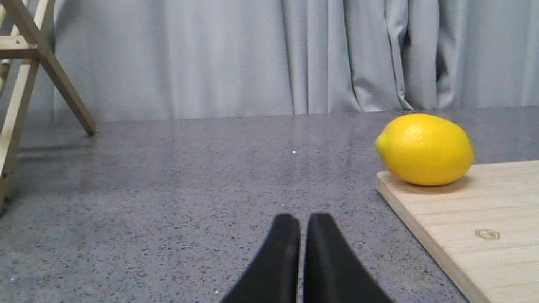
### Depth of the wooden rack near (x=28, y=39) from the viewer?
Measured from the camera, the wooden rack near (x=28, y=39) is 48.8 centimeters away.

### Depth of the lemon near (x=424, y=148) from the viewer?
Measured from the camera, the lemon near (x=424, y=148) is 39.7 centimeters away.

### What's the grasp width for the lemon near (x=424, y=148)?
To grasp the lemon near (x=424, y=148), the gripper must open about 8.6 centimeters.

